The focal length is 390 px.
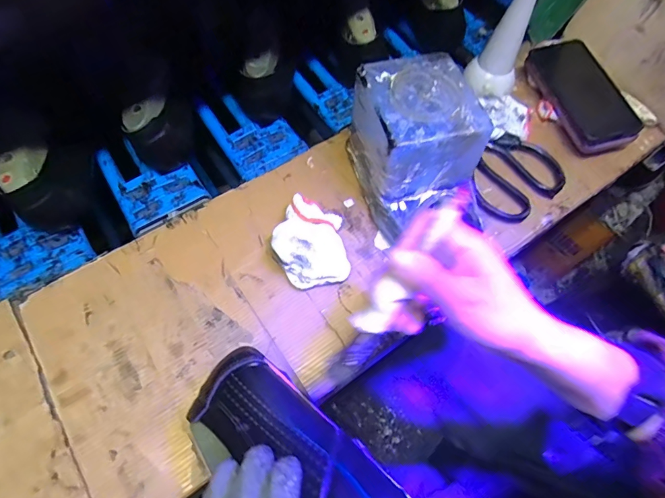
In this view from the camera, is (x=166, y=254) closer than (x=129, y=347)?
No

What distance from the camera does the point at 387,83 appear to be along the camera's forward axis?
36.1 cm

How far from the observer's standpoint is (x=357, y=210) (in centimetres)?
43.2

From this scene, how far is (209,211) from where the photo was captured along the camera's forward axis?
0.429 metres

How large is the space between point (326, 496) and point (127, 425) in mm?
199

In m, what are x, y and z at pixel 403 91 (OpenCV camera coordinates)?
(0.065, -0.145, 0.357)

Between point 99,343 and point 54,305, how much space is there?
61 millimetres

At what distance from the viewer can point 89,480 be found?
0.315m

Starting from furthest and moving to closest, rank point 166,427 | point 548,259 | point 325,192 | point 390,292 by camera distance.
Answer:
point 548,259, point 325,192, point 166,427, point 390,292

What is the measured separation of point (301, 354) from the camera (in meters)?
0.364

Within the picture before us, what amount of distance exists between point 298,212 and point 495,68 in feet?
1.025

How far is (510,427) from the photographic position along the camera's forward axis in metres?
0.444

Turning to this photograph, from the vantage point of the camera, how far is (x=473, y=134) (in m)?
0.337

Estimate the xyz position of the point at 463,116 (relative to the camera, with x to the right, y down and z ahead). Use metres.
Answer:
(0.117, -0.117, 0.344)

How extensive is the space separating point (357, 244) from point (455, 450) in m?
0.284

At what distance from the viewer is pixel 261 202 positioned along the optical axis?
437 mm

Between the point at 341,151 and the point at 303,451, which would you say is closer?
the point at 303,451

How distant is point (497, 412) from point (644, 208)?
0.737 meters

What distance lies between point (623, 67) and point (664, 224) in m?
0.837

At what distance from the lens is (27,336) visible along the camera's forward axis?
0.368 m

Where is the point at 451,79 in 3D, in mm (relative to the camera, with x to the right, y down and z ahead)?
(112, -159, 364)

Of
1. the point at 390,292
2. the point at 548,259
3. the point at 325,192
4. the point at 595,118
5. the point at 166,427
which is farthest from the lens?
the point at 548,259

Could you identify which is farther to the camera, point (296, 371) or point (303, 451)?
point (296, 371)
